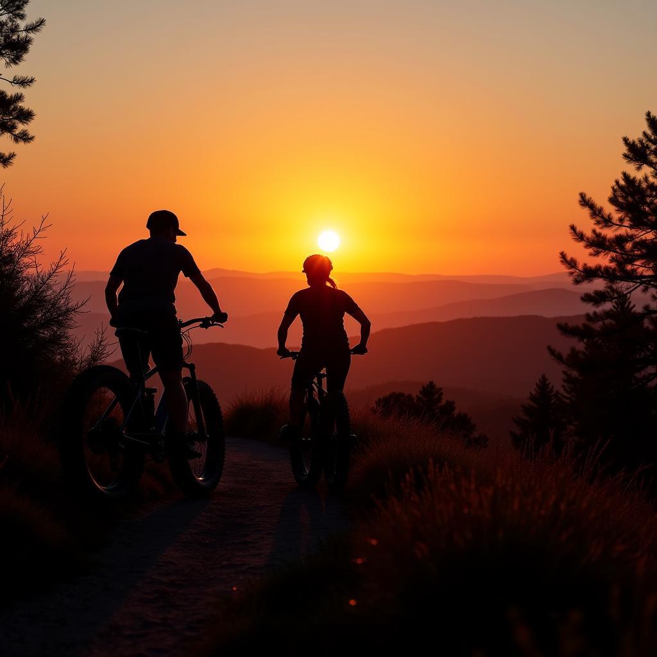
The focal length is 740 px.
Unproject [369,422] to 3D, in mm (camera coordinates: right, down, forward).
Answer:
(569, 1314, 10383)

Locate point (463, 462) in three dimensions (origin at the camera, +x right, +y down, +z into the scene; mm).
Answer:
(1274, 1262, 7008)

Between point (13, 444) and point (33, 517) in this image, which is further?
point (13, 444)

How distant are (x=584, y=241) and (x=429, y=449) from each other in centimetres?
2409

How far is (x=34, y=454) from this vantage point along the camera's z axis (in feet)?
19.3

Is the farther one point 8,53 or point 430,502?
point 8,53

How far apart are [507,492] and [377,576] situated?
0.85 metres

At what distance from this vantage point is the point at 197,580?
4617 mm

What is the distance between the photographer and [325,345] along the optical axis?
7219 millimetres

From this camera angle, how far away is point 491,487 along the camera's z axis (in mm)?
3666

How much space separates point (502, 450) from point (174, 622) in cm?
491

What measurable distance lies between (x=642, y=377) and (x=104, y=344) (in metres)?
25.6

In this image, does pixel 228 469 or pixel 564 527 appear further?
pixel 228 469

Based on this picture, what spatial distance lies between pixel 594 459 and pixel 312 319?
2.88m

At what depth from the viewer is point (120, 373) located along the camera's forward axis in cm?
576

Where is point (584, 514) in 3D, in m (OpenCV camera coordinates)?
(1.31, 0.95, 3.80)

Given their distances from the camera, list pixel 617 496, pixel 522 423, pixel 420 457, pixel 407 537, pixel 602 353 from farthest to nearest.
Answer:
pixel 522 423
pixel 602 353
pixel 420 457
pixel 617 496
pixel 407 537

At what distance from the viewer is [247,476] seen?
863 cm

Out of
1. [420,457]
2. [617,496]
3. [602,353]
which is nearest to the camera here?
[617,496]

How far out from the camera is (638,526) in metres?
4.62

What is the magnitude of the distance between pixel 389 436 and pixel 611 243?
2243cm

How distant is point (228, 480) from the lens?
324 inches

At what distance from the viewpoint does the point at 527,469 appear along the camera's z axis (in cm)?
641
